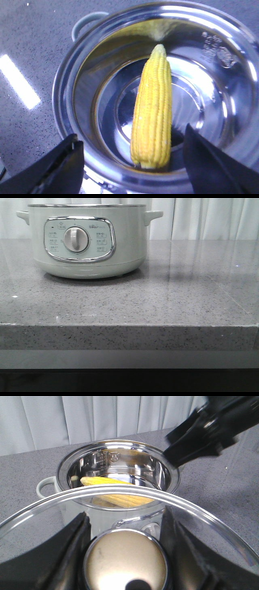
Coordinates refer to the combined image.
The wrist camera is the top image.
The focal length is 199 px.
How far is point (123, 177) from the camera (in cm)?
18.5
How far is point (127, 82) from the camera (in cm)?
33.2
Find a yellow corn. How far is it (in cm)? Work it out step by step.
Pixel: (154, 109)
Edges: (135, 105), (171, 107)
Apparent size = √((171 − 135)² + (107 − 105)²) = 36 px
Actual size ≈ 4.6 cm
Depth = focal length × actual size ÷ apparent size = 199 × 4.6 ÷ 36 = 25.4 cm
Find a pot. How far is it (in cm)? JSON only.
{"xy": [81, 60], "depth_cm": 25.8}
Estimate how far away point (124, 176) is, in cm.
18.5
